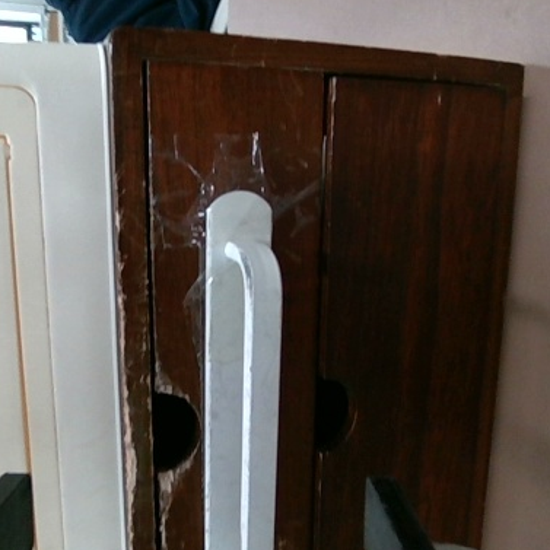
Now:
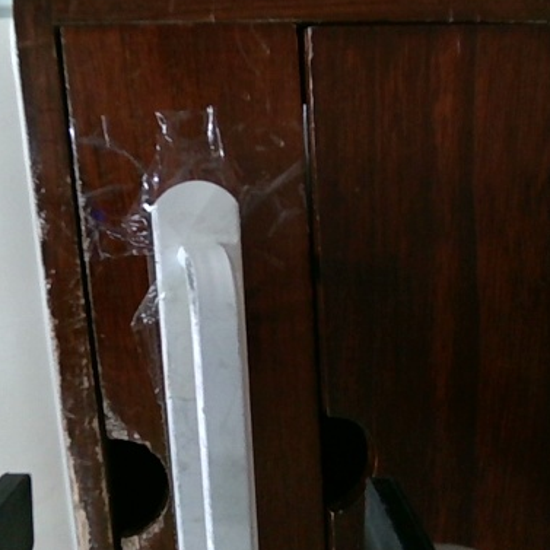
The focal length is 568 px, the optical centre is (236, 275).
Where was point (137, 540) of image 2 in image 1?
[172, 474]
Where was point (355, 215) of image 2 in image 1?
[356, 223]
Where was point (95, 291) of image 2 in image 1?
[157, 273]
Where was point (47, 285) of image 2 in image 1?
[120, 267]
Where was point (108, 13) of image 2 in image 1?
[185, 54]
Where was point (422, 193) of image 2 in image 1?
[405, 209]
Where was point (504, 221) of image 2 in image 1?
[460, 234]
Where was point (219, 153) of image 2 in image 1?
[260, 170]
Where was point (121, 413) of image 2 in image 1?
[169, 372]
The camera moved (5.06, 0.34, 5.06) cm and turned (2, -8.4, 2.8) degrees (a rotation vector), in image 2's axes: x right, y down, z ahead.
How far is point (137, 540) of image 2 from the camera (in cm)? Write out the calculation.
Match in image 1: (172, 474)
Lens distortion: small
Without the rotation = (172, 474) rotated by (-2, 8.4, -2.8) degrees = (266, 496)
Shift in x = 266 - 137 = 129 px
Pixels from centre = 266 - 236 = 30 px
Depth = (focal length × move right - pixels from centre × move ahead) / shift = (568 × 5.06 - 30 × 5.06) / 129 = (2874.08 - 151.8) / 129 = 2722.28 / 129 = 21.1 cm
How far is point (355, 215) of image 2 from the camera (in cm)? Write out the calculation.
Match in image 1: (356, 223)
Lens distortion: small
Without the rotation = (356, 223) rotated by (-2, 8.4, -2.8) degrees = (444, 233)
Shift in x = 444 - 355 = 89 px
Pixels from centre = 444 - 236 = 208 px
Depth = (focal length × move right - pixels from centre × move ahead) / shift = (568 × 5.06 - 208 × 5.06) / 89 = (2874.08 - 1052.48) / 89 = 1821.6 / 89 = 20.5 cm
